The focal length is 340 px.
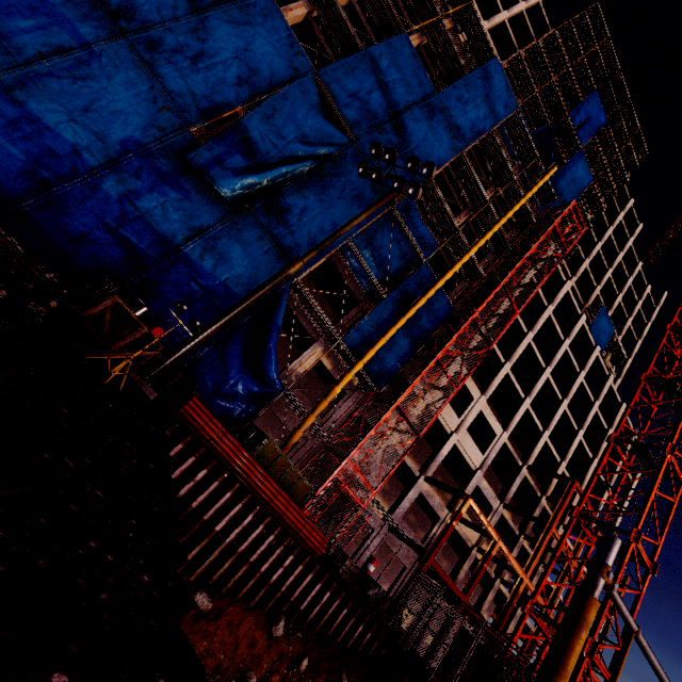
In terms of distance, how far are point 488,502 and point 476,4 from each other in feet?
164

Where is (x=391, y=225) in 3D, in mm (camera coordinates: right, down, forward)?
(3117, -7120, 21000)

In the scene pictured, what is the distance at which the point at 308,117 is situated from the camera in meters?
17.7

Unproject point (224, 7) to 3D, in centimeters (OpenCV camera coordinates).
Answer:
(-551, -1572, 1609)

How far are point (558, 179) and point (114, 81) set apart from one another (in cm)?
3987

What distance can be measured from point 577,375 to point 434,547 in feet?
79.3

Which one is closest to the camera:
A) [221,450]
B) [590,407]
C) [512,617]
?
[221,450]

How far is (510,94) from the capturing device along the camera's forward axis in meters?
26.3

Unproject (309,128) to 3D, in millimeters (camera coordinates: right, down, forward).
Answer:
(-1641, -11095, 17797)

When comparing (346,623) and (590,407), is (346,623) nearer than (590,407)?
Yes

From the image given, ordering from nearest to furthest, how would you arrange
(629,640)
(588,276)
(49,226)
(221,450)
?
(629,640) → (221,450) → (49,226) → (588,276)

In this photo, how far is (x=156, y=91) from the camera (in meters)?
14.6

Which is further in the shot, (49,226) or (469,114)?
(469,114)

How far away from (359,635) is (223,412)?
9900mm

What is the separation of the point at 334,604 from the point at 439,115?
2708cm

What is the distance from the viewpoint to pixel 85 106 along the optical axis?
13.4m

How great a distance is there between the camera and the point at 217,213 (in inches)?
619

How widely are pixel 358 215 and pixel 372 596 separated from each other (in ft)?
52.9

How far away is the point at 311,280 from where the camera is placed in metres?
24.3

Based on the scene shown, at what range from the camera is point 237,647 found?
30.0 feet

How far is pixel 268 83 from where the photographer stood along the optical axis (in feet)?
55.9

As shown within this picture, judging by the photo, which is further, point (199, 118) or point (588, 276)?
point (588, 276)

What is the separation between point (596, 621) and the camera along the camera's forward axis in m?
13.3
